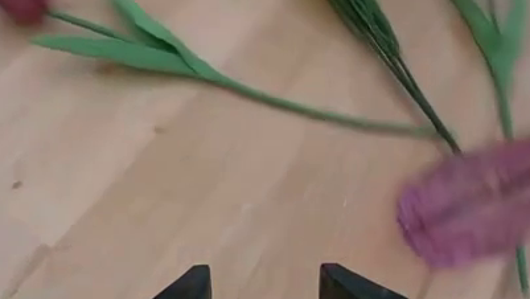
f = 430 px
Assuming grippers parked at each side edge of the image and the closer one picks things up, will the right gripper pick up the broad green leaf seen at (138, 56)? No.
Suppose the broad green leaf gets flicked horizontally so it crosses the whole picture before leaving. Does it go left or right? Right.
